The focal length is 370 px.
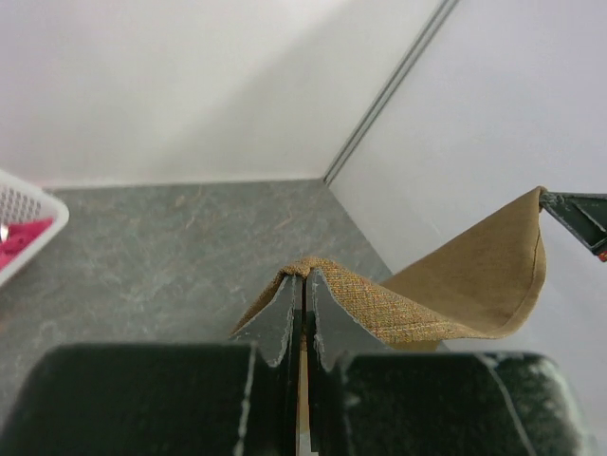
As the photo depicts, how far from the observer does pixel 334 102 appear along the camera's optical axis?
0.955 meters

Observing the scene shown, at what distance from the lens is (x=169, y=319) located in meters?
0.637

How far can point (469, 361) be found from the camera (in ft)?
0.107

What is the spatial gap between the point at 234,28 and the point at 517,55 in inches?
23.27

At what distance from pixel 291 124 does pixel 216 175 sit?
0.745 ft

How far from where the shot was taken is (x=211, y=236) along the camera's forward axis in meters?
0.810

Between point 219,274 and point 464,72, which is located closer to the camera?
point 219,274

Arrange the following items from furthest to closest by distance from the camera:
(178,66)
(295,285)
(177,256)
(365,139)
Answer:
(365,139) > (177,256) > (178,66) > (295,285)

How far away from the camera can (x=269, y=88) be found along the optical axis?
0.810 m

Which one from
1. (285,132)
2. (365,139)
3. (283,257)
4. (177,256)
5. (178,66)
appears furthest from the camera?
(365,139)

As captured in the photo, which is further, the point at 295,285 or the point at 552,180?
the point at 552,180

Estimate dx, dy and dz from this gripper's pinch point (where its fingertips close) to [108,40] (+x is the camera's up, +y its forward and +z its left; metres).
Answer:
(0.310, 0.418, 0.308)

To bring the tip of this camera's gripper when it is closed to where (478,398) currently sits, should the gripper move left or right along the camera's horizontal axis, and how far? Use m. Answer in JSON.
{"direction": "right", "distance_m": 0.016}

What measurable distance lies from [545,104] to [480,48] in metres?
0.200

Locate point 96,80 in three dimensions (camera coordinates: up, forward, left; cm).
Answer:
(24.4, 60.2, 34.8)

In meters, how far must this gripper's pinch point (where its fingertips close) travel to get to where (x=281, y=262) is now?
0.713

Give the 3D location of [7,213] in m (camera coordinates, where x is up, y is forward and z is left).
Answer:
(0.025, 0.564, 0.463)

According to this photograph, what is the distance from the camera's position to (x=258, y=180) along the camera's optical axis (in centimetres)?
102.0

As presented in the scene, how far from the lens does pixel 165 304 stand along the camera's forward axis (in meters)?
0.652

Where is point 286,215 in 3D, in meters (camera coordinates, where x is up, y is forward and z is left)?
(0.038, 0.979, 0.058)

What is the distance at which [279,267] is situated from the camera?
844mm

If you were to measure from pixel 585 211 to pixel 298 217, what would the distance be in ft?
2.220

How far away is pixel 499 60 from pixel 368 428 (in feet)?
3.176

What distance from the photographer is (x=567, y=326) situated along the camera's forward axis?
0.766 metres

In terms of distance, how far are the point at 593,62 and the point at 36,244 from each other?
988 millimetres

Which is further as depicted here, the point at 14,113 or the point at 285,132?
the point at 285,132

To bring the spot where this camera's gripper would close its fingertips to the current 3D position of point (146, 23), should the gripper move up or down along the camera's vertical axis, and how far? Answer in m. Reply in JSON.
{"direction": "up", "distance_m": 0.342}
